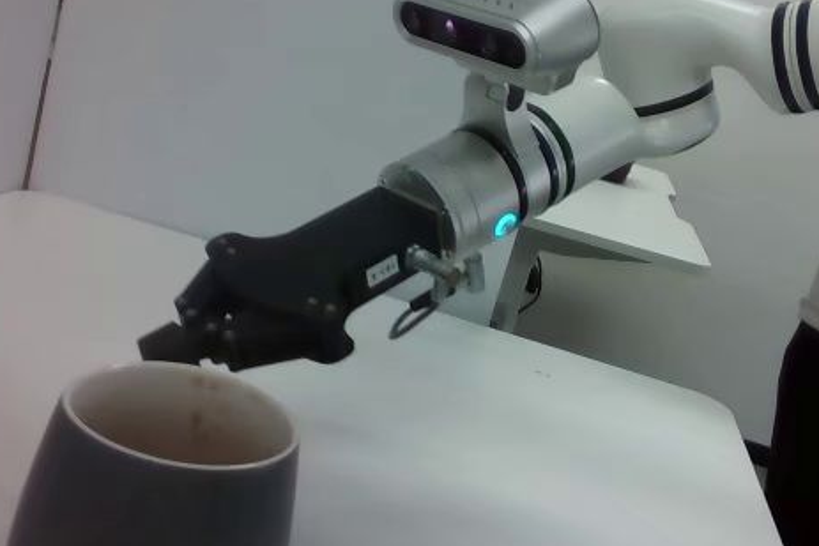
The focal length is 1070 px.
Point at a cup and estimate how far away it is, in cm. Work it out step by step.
Location: (151, 529)
Endpoints: (19, 507), (288, 535)
Apparent size = √((288 − 19)² + (535 − 507)²) = 270 px
True size ≈ 8.7 cm
Distance from the camera = focal length × true size / apparent size = 1070 × 8.7 / 270 = 34.5 cm
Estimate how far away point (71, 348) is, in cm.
60.3
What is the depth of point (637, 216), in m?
1.89
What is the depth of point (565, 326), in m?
2.55
